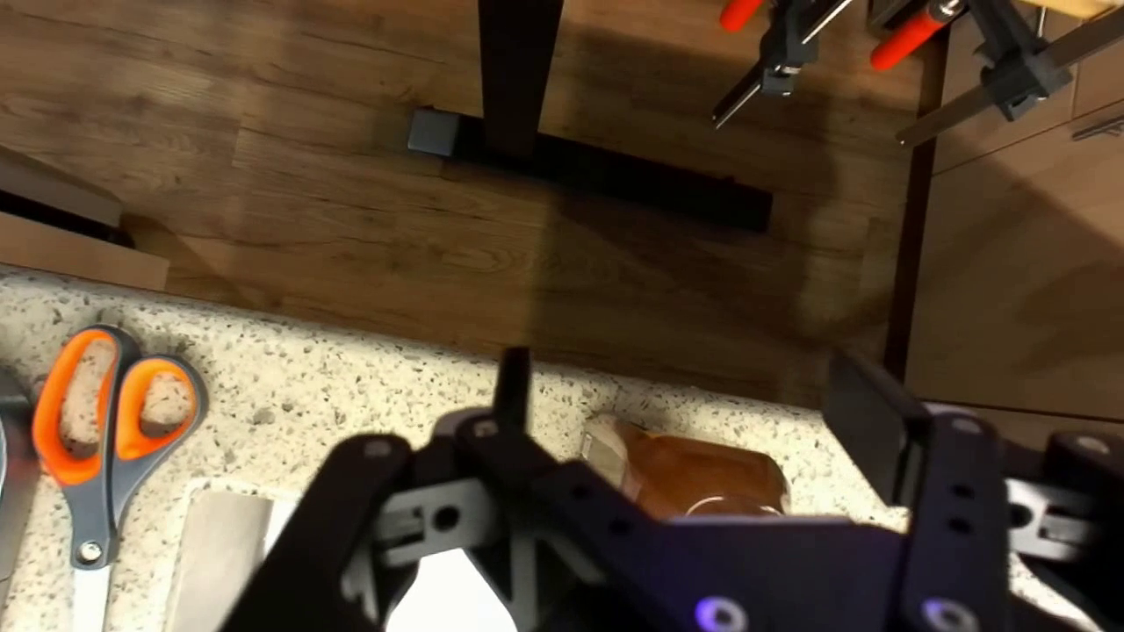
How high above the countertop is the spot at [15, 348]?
Measured up from the countertop, the spot at [15, 348] is at 0mm.
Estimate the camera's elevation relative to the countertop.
The lens's height over the countertop is 358mm.
